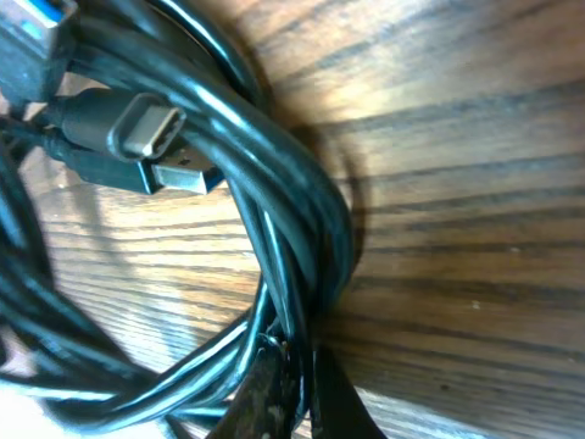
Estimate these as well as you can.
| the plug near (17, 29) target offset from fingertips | 5 cm left, 7 cm up, 0 cm forward |
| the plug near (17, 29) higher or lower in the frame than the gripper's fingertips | higher |
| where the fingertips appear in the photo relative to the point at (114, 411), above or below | above |
